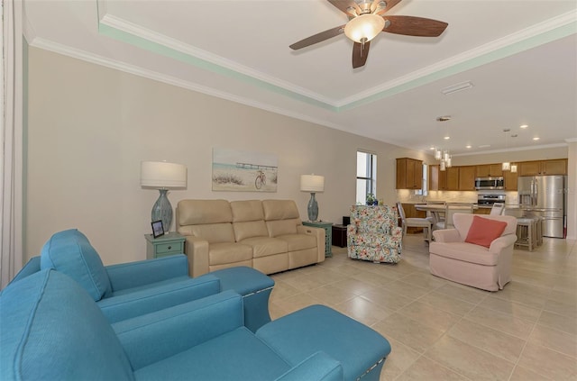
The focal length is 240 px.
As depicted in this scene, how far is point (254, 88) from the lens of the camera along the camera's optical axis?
3445 mm

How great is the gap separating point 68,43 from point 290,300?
3.58 metres

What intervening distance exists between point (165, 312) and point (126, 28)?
2811 mm

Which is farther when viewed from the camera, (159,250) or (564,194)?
(564,194)

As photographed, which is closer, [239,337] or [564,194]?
[239,337]

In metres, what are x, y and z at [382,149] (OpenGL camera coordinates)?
(2.60, 1.12, -6.56)

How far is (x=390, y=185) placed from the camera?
22.4ft

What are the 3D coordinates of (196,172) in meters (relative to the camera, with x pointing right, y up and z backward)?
(-1.34, 0.26, -3.48)

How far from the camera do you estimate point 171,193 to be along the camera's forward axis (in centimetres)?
328

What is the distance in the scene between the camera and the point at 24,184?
2340 millimetres

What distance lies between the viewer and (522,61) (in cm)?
262

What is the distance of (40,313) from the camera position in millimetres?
547

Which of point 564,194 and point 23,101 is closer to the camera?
point 23,101

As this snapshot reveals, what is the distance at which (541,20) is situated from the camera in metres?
2.24

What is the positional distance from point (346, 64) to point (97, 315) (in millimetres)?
3354

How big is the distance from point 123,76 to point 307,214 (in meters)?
3.54

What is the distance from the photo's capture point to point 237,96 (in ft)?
12.4

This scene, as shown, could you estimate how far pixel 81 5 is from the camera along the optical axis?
2.05 meters

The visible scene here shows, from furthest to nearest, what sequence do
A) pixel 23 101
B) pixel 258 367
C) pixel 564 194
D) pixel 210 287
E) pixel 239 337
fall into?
pixel 564 194 > pixel 23 101 > pixel 210 287 > pixel 239 337 > pixel 258 367

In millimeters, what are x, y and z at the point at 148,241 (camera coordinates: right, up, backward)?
(-1636, -600, -2773)

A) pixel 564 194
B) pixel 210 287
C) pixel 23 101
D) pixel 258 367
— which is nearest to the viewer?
pixel 258 367

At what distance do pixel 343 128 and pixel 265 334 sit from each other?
4.93 meters

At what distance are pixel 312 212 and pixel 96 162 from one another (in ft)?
10.6
